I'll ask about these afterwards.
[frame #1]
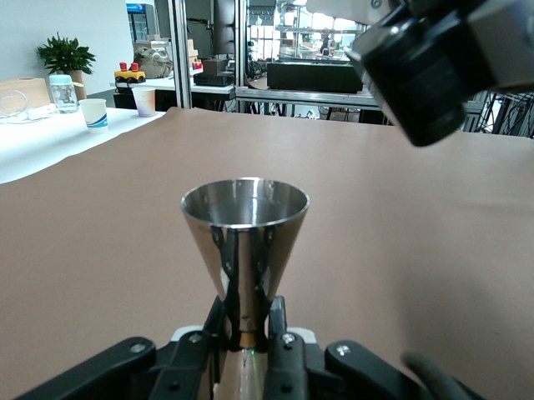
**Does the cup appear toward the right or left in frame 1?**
left

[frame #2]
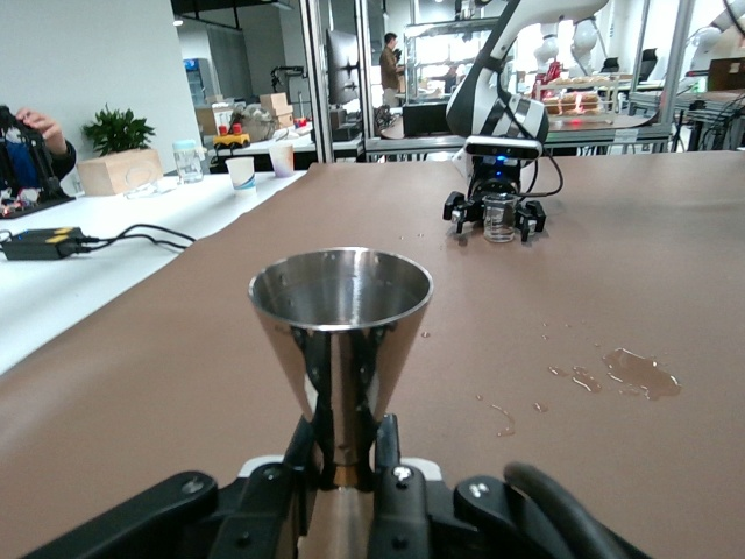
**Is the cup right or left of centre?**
right

